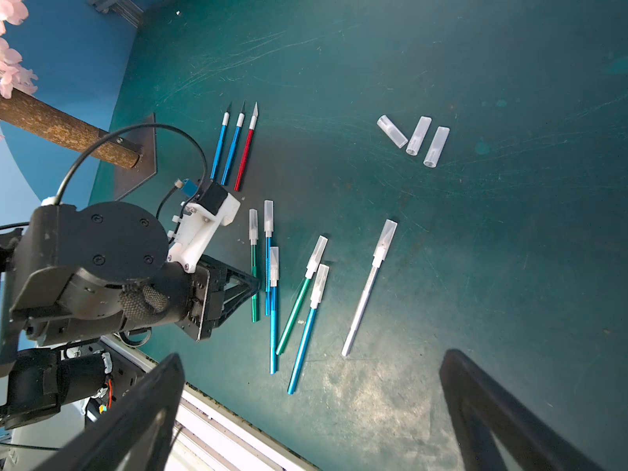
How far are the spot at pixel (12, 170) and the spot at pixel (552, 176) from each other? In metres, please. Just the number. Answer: 0.901
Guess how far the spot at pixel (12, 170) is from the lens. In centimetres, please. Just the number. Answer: 53.4
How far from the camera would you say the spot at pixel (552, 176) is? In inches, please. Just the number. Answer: 9.3
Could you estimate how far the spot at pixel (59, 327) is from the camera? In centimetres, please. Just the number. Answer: 19.3
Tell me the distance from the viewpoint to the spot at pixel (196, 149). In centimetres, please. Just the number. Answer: 46.3
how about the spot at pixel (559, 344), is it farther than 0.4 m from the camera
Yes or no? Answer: no
